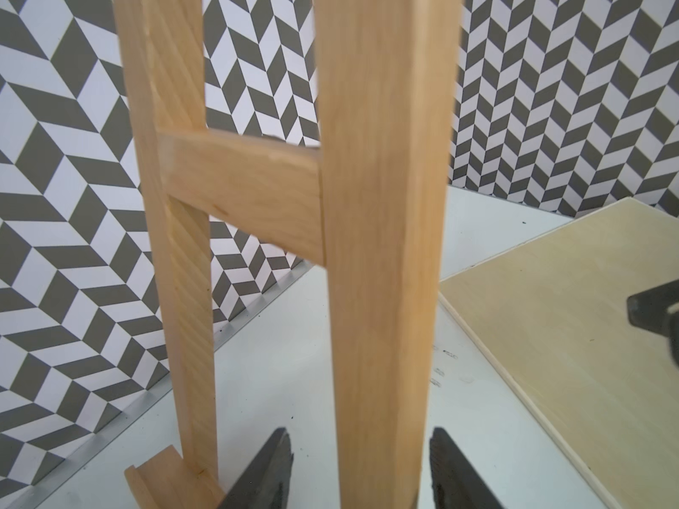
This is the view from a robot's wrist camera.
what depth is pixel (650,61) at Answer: I'd say 334 mm.
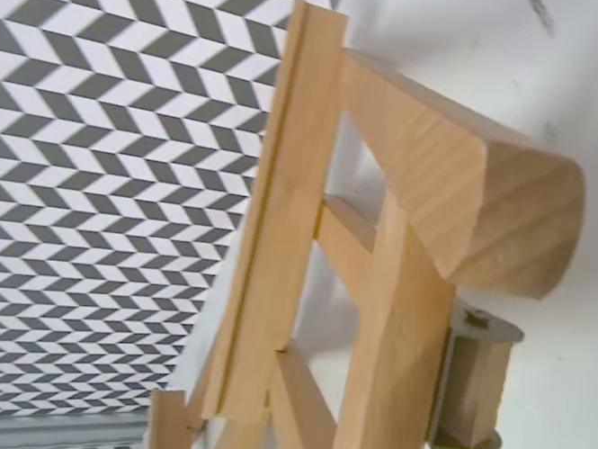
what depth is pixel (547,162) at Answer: I'd say 71 mm.
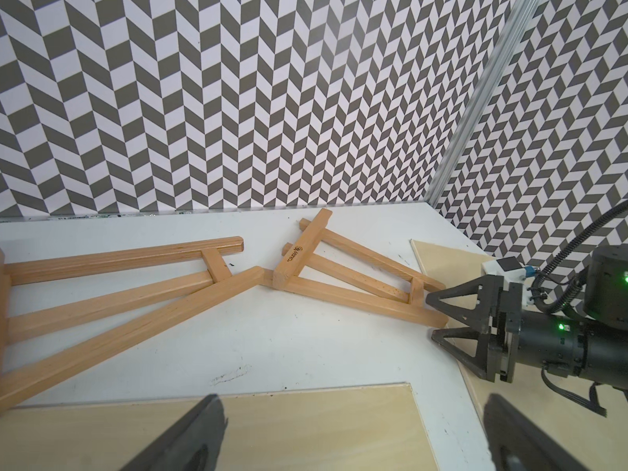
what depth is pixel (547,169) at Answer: I'd say 560 mm.
